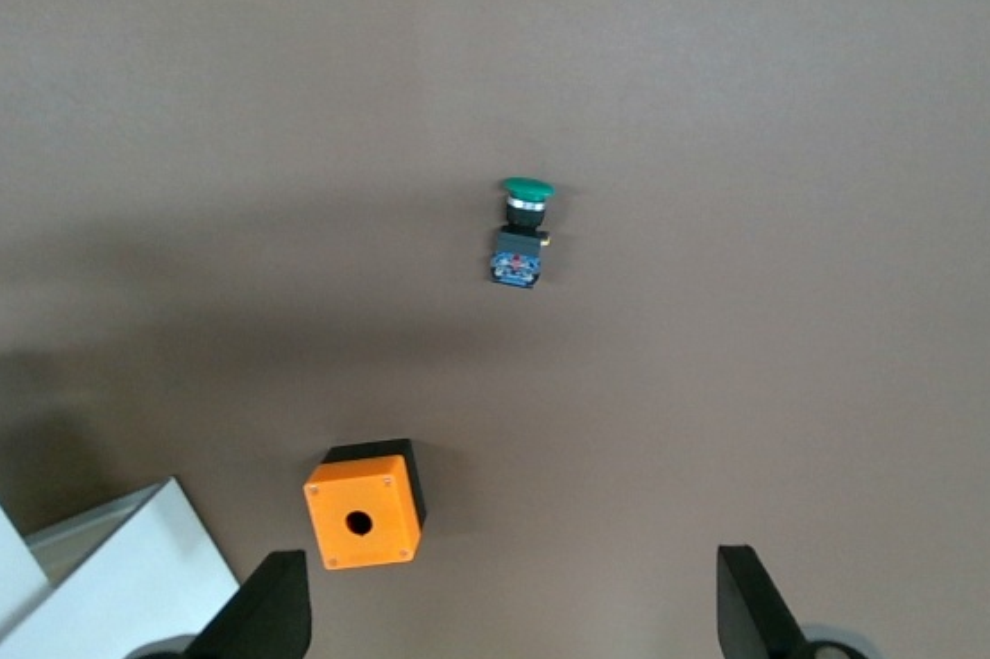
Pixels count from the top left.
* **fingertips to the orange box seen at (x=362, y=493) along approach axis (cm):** 36.0
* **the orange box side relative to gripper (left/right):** left
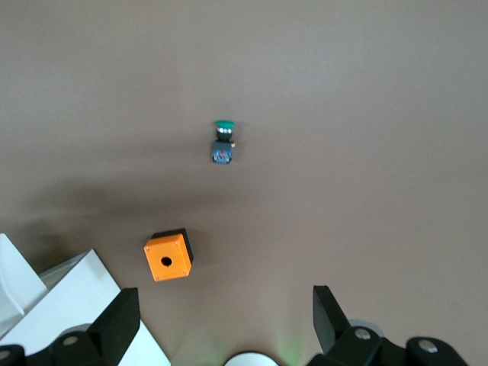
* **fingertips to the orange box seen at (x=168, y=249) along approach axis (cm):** 40.1
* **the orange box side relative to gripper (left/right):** left
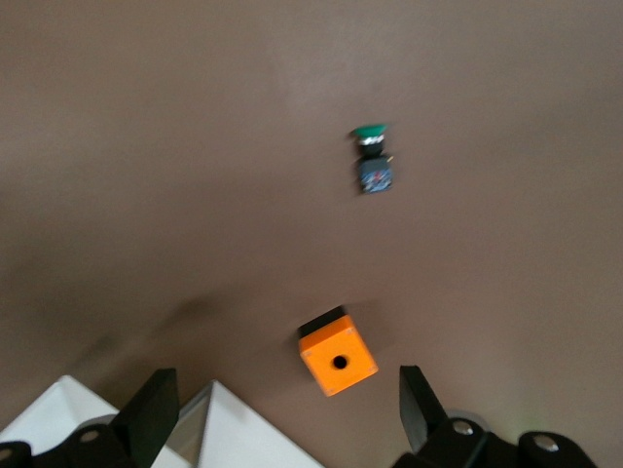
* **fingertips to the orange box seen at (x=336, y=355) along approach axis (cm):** 30.0
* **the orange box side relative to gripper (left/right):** right
